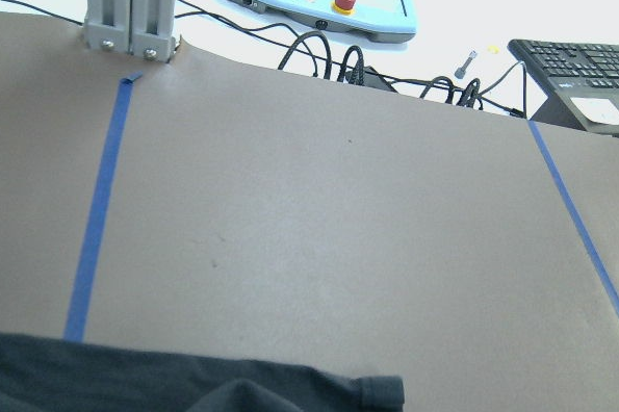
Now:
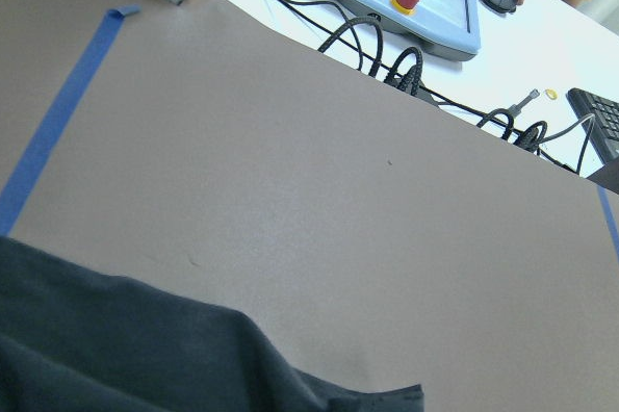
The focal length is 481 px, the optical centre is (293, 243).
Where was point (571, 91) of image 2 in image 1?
[510, 42]
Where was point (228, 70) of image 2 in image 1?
[216, 102]
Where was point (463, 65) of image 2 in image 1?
[407, 44]
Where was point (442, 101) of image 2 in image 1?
[392, 80]
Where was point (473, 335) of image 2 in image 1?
[440, 252]
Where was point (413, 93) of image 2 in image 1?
[361, 82]
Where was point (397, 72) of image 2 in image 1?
[347, 66]
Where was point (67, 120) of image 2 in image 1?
[116, 165]
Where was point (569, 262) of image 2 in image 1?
[512, 186]
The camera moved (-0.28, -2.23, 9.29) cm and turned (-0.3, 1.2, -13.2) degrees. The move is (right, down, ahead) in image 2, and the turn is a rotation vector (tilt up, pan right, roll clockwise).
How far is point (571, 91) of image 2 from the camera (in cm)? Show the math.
In image 1: (510, 42)
Lens distortion: small
Without the rotation = (510, 42) rotated by (0.3, -1.2, 13.2) degrees = (538, 94)
Parallax in x = 538 - 571 = -33 px
Pixels from centre = 538 - 293 = 245 px
Depth = (focal length * move right - pixels from centre * move ahead) / parallax = (481 * (-0.28) - 245 * 9.29) / (-33) = (-134.68 - 2276.05) / (-33) = -2410.73 / (-33) = 73.1 cm
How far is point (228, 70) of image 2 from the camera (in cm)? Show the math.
In image 1: (216, 102)
Lens distortion: small
Without the rotation = (216, 102) rotated by (0.3, -1.2, 13.2) degrees = (240, 84)
Parallax in y = 84 - 70 = 14 px
Pixels from centre = 84 - 243 = -159 px
Depth = (focal length * move down - pixels from centre * move ahead) / parallax = (481 * (-2.23) - (-159) * 9.29) / 14 = (-1072.63 - (-1477.11)) / 14 = 404.48 / 14 = 28.9 cm
